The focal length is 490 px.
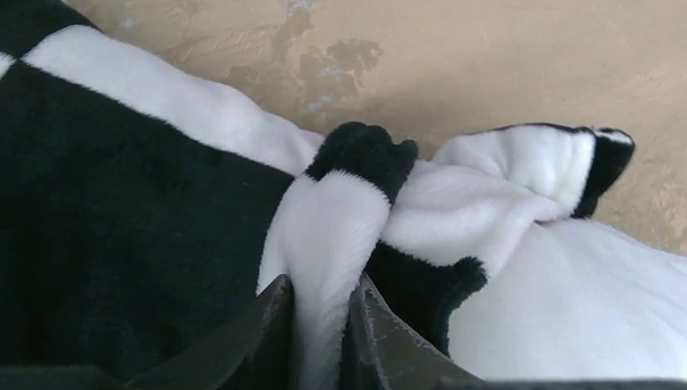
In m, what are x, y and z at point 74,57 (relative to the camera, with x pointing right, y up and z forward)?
(-0.099, 0.050, 0.179)

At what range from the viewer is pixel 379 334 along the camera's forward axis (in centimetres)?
9.5

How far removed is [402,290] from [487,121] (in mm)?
238

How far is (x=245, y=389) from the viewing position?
8.6cm

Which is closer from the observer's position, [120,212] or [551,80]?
[120,212]

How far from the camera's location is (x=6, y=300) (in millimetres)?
146

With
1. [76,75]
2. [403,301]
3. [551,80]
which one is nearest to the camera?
[403,301]

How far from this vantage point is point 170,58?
31.8 cm

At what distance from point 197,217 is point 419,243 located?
0.076m

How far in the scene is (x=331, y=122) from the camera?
33.3 centimetres

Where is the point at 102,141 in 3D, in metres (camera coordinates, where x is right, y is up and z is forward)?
(-0.084, 0.019, 0.171)

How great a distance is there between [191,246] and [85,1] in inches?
9.21

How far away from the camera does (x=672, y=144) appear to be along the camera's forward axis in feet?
1.246

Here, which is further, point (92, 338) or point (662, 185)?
point (662, 185)

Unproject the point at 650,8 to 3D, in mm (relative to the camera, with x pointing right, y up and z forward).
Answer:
(245, 149, 384)

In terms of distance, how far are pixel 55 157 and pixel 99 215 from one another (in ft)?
0.084

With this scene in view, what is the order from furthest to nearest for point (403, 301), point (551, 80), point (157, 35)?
point (551, 80) → point (157, 35) → point (403, 301)

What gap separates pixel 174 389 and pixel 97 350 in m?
0.091

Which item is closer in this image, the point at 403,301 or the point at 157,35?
the point at 403,301

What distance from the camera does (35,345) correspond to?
14.3cm

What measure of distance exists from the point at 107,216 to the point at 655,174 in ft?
1.272

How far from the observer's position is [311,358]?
123mm

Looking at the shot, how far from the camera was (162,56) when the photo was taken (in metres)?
0.318
